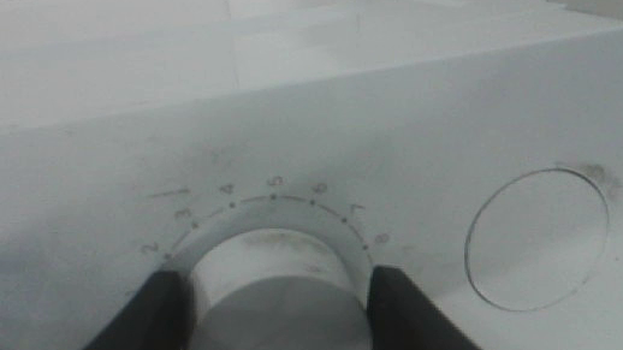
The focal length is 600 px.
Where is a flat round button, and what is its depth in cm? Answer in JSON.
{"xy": [534, 238], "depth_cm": 13.6}
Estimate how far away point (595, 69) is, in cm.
12.6
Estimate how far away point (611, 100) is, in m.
0.13
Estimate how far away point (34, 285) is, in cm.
11.6
